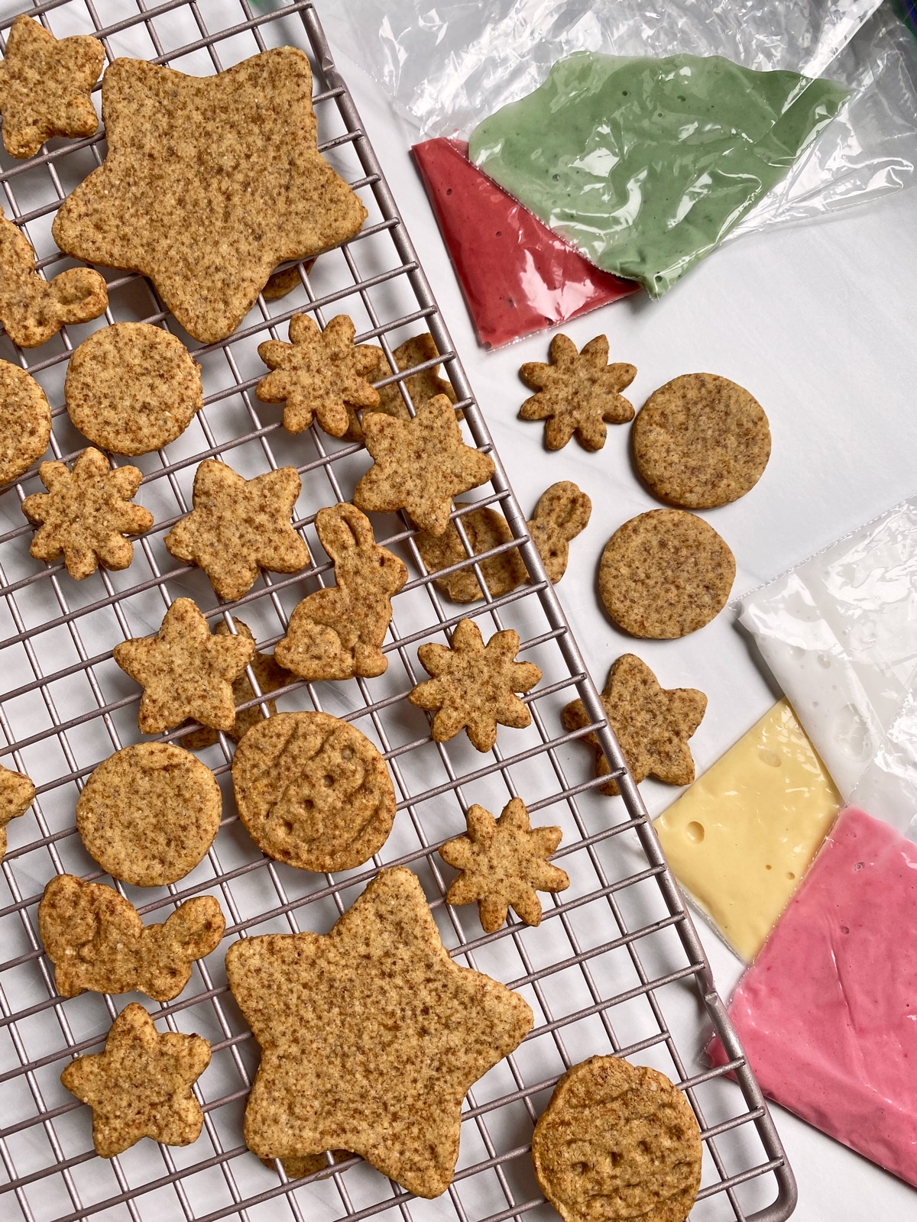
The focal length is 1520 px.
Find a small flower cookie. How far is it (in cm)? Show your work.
Location: (504, 865)
Edge pixels: (495, 932), (507, 802)
Size in the image = sqrt((507 - 495)^2 + (932 - 802)^2) = 131 px
Physical size: about 3.8 cm
Depth = focal length * physical size / size in the image = 1520 * 3.8 / 131 = 44.1 cm
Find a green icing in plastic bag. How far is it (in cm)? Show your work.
Location: (652, 154)
Edge pixels: (490, 176), (835, 114)
Size in the image = sqrt((835 - 490)^2 + (176 - 114)^2) = 351 px
Physical size: about 11.2 cm
Depth = focal length * physical size / size in the image = 1520 * 11.2 / 351 = 48.5 cm
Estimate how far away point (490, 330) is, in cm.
48.2
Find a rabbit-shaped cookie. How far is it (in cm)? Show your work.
Location: (121, 940)
Edge pixels: (38, 930), (212, 950)
Size in the image = sqrt((212 - 38)^2 + (950 - 930)^2) = 175 px
Physical size: about 5.0 cm
Depth = focal length * physical size / size in the image = 1520 * 5.0 / 175 = 43.4 cm
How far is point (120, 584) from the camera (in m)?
0.466
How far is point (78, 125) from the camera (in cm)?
44.1
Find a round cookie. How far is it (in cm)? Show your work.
Location: (313, 791)
Edge pixels: (248, 731), (377, 851)
Size in the image = sqrt((377 - 248)^2 + (851 - 731)^2) = 176 px
Physical size: about 5.1 cm
Depth = focal length * physical size / size in the image = 1520 * 5.1 / 176 = 44.0 cm
